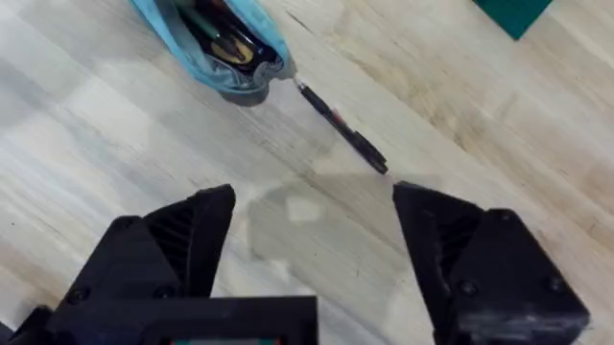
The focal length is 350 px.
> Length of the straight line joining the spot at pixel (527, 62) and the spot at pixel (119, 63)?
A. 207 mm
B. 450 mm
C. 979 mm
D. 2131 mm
B
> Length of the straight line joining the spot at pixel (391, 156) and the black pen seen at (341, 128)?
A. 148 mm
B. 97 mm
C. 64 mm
C
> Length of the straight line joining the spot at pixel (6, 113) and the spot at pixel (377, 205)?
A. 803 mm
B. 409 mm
B
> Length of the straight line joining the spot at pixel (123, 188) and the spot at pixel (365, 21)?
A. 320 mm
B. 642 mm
A
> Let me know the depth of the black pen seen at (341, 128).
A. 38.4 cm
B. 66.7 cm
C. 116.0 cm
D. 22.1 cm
A
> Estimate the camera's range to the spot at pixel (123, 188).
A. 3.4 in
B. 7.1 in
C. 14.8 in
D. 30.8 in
C
